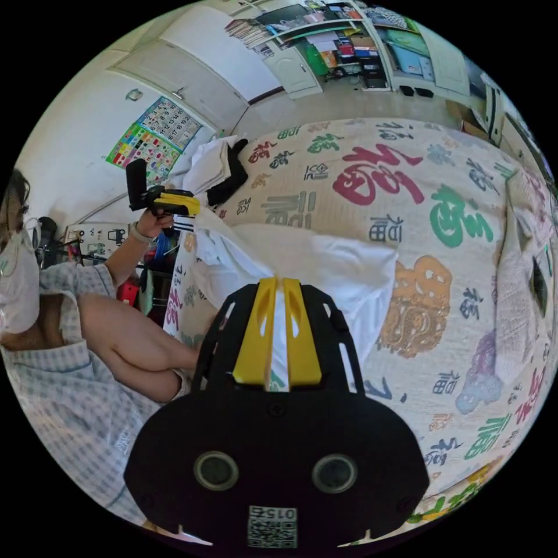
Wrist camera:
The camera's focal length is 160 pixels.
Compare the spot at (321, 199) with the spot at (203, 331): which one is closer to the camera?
The nearer one is the spot at (321, 199).

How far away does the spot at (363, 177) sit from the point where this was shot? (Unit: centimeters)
Somewhere near 30.5 centimetres.

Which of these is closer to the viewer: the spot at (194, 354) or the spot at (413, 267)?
The nearer one is the spot at (413, 267).

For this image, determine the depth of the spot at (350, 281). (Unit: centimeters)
Roughly 28.5 centimetres.

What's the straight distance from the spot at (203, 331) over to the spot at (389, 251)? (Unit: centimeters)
I get 58.3 centimetres.

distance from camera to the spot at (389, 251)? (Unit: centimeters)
Around 26.6 centimetres.

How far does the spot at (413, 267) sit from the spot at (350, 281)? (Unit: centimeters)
It comes to 12.9 centimetres.

